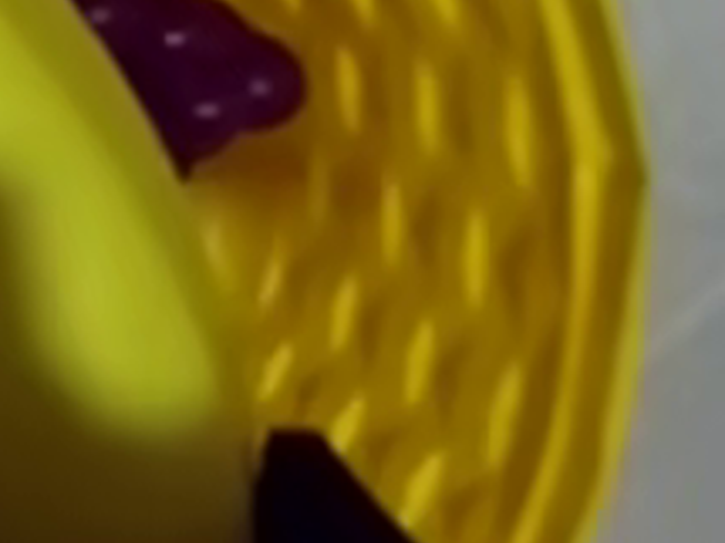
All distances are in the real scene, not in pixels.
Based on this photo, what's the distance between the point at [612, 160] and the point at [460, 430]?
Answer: ~6 cm
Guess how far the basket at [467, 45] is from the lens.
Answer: ~21 cm
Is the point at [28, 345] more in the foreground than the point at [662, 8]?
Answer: Yes
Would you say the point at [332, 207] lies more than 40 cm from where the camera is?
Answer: No
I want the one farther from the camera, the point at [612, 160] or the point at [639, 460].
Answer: The point at [639, 460]
